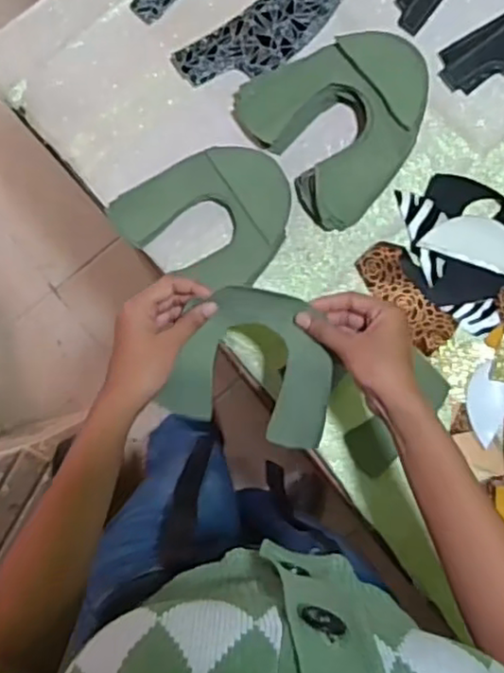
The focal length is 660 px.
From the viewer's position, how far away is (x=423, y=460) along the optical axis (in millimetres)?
489

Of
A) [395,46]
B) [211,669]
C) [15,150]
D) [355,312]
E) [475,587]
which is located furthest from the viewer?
[15,150]

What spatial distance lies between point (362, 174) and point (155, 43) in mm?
257

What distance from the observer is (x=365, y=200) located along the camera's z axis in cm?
67.7

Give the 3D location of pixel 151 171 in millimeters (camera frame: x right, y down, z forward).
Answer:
(-104, -171, 696)

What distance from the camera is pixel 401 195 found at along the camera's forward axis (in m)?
0.692

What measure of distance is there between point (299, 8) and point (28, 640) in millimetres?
618

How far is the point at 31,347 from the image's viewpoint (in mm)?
1408

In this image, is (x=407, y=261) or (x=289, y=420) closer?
(x=289, y=420)

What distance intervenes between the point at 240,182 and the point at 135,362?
0.249m

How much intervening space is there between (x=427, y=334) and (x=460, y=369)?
4.8 centimetres

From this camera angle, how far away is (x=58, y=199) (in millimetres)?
1419

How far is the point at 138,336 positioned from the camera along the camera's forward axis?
534mm

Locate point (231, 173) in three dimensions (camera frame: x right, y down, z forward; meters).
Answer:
(-0.021, -0.165, 0.679)

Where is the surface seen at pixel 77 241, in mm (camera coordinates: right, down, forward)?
(-374, -201, 1422)

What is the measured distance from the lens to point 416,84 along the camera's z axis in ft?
2.138

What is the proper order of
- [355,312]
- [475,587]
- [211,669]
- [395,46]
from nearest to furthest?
1. [211,669]
2. [475,587]
3. [355,312]
4. [395,46]

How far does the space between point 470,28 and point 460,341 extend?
0.323 metres

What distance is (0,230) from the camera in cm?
143.9

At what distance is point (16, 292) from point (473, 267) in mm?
1039

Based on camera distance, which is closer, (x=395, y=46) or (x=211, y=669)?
(x=211, y=669)

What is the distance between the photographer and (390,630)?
319 mm

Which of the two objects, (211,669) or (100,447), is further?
(100,447)
